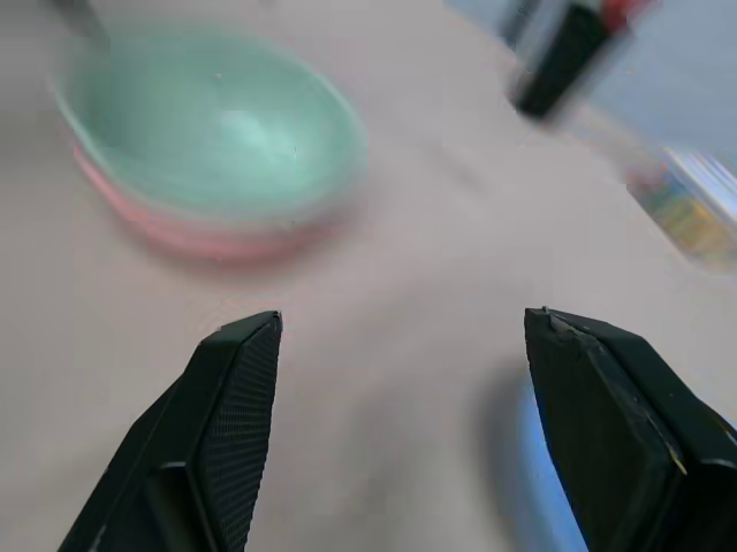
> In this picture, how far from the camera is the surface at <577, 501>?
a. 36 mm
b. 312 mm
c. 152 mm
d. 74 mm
d
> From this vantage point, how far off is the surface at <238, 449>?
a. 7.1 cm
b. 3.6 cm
a
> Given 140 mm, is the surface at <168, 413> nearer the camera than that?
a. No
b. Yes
b
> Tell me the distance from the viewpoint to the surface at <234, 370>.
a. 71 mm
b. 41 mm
a
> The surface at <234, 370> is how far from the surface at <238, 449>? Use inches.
0.5 in
